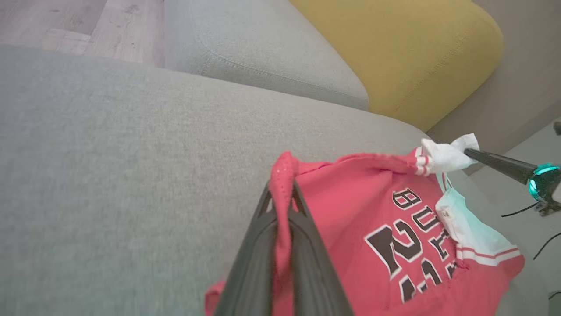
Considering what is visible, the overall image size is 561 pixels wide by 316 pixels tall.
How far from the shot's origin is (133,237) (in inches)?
4.84

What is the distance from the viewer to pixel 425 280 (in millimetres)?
194

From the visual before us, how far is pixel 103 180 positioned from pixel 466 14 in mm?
843

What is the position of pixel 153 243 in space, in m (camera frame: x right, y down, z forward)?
(-0.076, 0.045, 0.126)

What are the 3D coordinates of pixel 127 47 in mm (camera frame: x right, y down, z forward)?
(-620, -488, 838)

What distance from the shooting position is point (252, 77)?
0.449 meters

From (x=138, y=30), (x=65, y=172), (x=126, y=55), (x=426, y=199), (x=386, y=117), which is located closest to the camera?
(x=65, y=172)

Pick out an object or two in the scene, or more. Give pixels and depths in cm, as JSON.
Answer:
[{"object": "yellow cushion", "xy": [403, 48], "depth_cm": 64.7}]

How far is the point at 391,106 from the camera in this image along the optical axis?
694 mm

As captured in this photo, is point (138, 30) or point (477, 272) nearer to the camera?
point (477, 272)

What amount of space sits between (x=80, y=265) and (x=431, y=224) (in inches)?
12.70

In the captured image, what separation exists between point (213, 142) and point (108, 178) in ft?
0.276

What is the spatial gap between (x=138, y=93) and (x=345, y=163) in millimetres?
208

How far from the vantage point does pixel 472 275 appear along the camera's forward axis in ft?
0.729

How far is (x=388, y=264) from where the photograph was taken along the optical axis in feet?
0.605

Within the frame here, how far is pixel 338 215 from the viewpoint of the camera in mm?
170

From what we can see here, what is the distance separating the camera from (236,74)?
434mm

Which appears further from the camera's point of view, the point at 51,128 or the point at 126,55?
the point at 126,55
